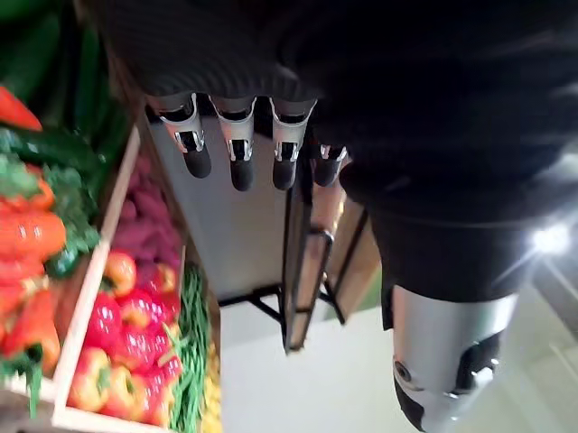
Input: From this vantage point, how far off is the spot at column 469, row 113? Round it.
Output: roughly 0.06 metres
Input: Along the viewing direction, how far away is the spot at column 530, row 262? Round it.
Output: roughly 0.08 metres
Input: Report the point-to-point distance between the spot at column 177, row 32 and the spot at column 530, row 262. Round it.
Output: roughly 0.12 metres
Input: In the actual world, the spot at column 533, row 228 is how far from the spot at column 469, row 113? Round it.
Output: roughly 0.04 metres
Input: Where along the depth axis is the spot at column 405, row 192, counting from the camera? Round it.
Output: roughly 0.08 metres
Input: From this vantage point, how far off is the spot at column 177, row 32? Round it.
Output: roughly 0.06 metres
